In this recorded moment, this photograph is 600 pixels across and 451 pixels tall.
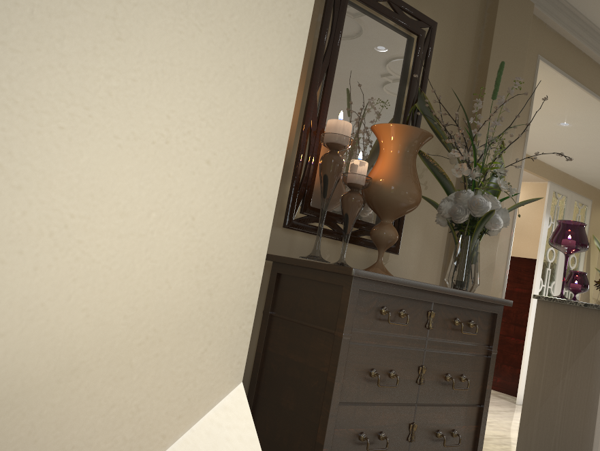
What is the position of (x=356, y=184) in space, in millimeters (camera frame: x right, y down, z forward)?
(189, -137, 2018)

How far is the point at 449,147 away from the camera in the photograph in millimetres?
2393

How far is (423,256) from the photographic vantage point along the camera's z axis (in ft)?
8.56

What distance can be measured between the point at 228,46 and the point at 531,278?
225 inches

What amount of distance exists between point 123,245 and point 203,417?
155mm

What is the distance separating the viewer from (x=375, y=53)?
7.74 feet

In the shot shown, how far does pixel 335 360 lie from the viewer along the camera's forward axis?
1.71 meters

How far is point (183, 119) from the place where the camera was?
1.48 feet

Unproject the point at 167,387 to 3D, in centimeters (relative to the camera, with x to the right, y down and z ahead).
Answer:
(-10, 12, 46)

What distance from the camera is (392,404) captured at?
6.16ft

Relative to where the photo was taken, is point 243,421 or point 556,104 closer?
point 243,421

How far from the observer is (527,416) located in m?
2.96

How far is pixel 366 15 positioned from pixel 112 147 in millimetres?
2080

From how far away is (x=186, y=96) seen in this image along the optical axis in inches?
17.8

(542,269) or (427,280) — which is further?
(542,269)

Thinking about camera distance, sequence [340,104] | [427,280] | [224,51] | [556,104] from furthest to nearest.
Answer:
1. [556,104]
2. [427,280]
3. [340,104]
4. [224,51]

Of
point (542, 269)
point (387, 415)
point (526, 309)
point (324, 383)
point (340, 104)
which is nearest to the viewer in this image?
point (324, 383)

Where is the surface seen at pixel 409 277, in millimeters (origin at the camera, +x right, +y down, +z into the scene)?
(462, 218, 2563)

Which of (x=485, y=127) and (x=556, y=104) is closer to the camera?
(x=485, y=127)

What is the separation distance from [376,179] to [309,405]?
2.60 ft

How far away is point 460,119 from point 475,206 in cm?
72

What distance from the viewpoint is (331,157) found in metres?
1.95

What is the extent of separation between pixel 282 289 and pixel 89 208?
1.57 metres
